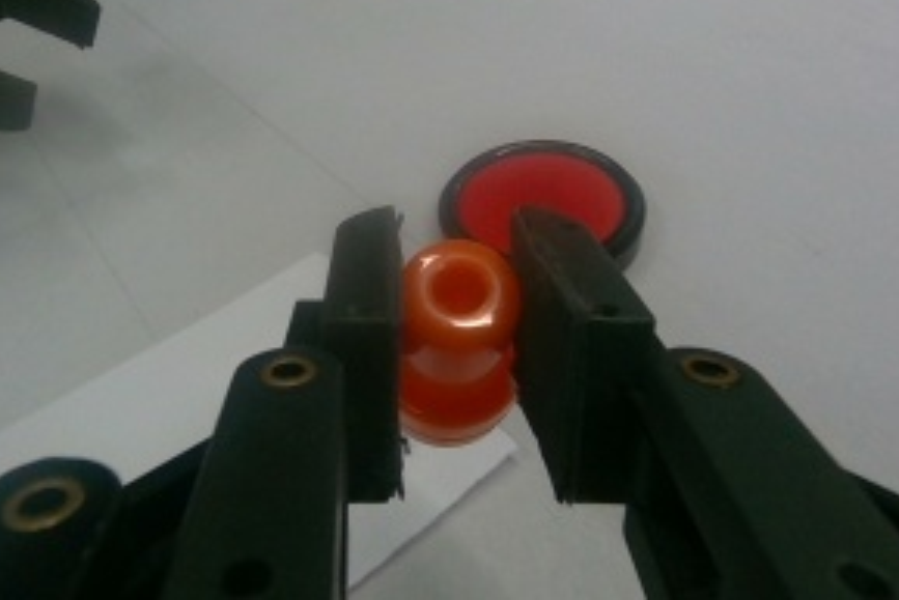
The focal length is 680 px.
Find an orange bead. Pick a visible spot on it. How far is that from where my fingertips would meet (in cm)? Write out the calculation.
Where the fingertips would meet: pixel (450, 278), depth ~ 11.2 cm
Orange bead: pixel (458, 281), depth ~ 9.7 cm
Ahead = object depth - fingertip depth = 9.7 - 11.2 = -1.5 cm
Right of the fingertips ~ 0.0 cm
Down from the fingertips ~ -0.1 cm
Straight-line distance = sqrt(ahead**2 + right**2 + down**2) = sqrt((-1.5)**2 + 0.0**2 + (-0.1)**2) = 1.5 cm
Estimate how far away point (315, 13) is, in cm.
39.5
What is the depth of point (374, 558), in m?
0.161
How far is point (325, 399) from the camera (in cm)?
6.6
